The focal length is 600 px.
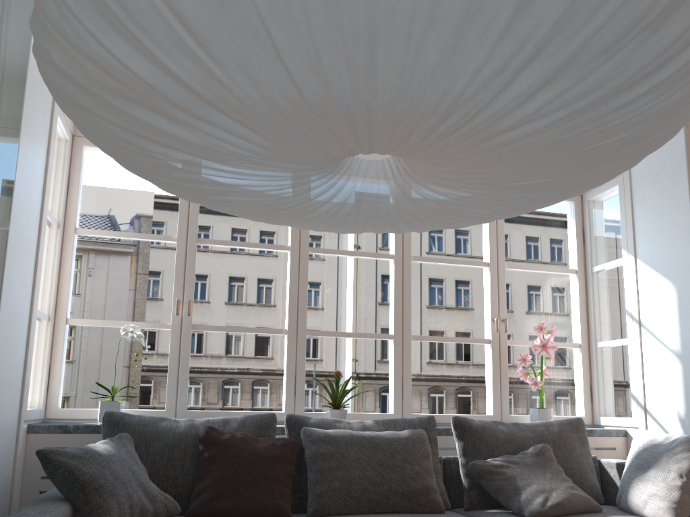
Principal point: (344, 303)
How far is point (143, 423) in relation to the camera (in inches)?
111

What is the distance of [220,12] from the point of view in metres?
0.88

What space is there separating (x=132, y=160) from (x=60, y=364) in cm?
231

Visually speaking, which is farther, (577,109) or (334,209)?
(334,209)

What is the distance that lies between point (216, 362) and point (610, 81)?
5887 cm

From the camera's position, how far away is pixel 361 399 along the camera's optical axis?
53781 millimetres

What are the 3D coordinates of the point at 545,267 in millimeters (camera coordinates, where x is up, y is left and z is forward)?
(252, -1413, 4200)

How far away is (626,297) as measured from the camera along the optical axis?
384 cm

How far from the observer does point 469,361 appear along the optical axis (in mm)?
52247

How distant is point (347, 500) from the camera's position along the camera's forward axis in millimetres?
2696

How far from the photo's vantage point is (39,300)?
26499 millimetres

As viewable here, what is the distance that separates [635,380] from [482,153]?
120 inches

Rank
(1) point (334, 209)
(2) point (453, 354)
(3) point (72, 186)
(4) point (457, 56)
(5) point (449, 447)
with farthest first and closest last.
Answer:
(2) point (453, 354), (5) point (449, 447), (3) point (72, 186), (1) point (334, 209), (4) point (457, 56)

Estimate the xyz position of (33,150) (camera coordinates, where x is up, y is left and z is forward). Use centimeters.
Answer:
(71, 144, 275)

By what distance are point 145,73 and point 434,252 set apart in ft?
179

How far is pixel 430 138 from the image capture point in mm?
1153

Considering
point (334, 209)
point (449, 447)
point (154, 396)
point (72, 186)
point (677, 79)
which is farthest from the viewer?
point (154, 396)

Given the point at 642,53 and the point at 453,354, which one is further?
the point at 453,354

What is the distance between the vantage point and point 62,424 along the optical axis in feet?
9.89

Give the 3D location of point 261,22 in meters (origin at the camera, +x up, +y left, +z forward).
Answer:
(0.42, 0.13, 0.89)

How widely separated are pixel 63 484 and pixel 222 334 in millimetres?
57397

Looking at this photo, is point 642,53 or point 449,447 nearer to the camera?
point 642,53

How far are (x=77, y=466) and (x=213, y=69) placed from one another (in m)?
1.85
